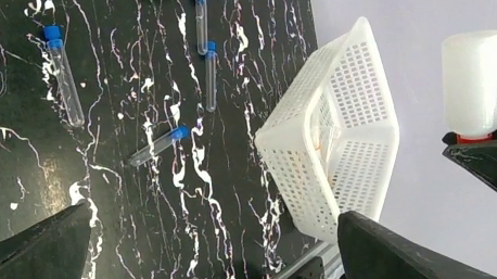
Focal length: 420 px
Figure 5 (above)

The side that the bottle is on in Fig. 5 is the right.
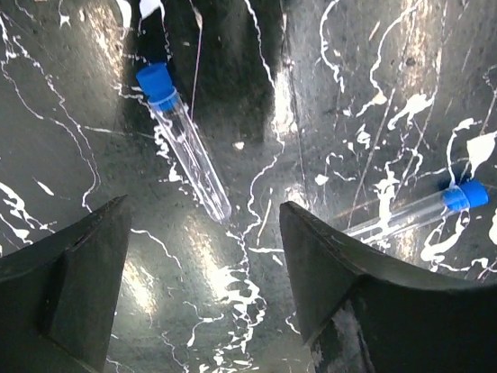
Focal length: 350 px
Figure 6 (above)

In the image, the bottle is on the left.
